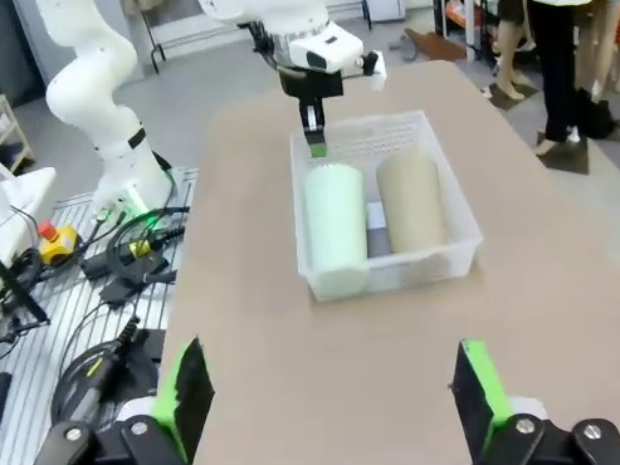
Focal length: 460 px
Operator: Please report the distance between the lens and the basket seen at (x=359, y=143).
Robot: roughly 28.6 in
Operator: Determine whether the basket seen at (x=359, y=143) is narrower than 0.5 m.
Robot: yes
